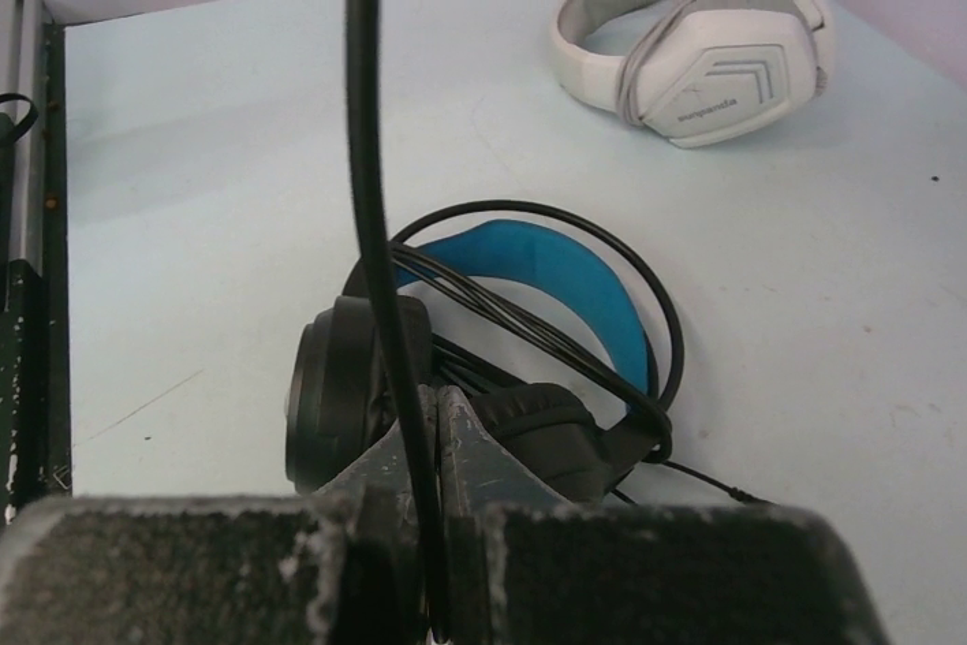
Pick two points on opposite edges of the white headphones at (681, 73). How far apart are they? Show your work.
Real size: about 18.7 cm
Edge pixels: (556, 73), (829, 73)
Size in the image = 829 - 556 = 273 px
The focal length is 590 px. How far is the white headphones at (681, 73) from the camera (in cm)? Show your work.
Distance from the camera = focal length * real size / size in the image = 590 * 18.7 / 273 = 40.4 cm
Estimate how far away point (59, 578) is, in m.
0.032
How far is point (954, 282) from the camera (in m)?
0.372
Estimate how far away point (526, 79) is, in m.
0.490
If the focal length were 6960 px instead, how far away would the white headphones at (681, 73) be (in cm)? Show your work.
Distance from the camera = focal length * real size / size in the image = 6960 * 18.7 / 273 = 476.7 cm
